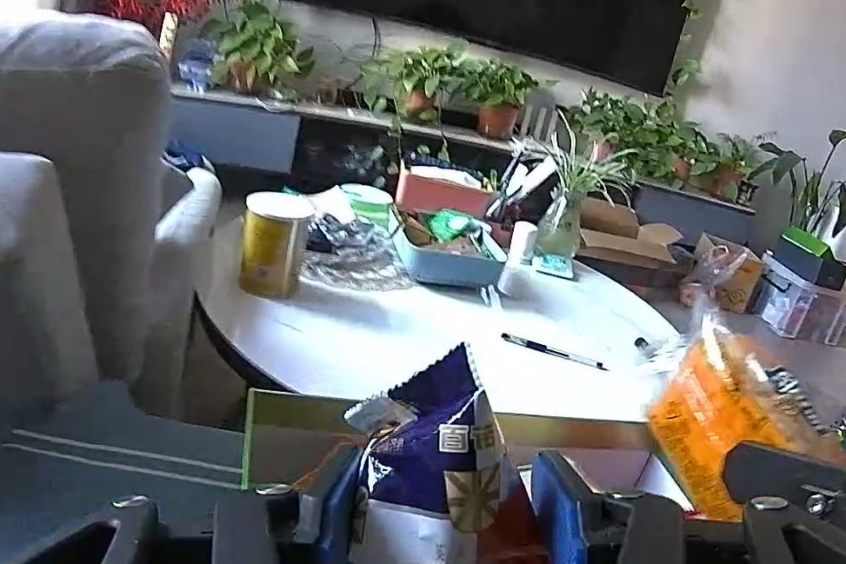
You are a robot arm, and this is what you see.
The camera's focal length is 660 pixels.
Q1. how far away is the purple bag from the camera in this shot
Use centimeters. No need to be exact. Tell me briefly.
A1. Estimated at 13 centimeters.

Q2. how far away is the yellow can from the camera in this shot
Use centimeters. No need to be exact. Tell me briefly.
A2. Estimated at 77 centimeters.

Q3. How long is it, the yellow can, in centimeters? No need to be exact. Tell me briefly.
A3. 13 centimeters or so.

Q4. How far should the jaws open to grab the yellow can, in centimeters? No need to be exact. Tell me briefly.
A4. Something like 8 centimeters.

